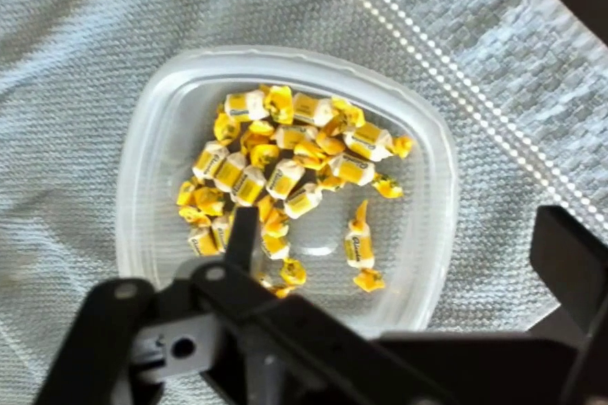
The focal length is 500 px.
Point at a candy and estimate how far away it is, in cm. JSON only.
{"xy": [284, 178], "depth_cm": 28.5}
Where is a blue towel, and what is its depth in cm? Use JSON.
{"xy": [35, 137], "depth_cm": 34.1}
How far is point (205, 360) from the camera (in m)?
0.117
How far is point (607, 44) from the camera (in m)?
0.248
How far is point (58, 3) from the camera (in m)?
0.314
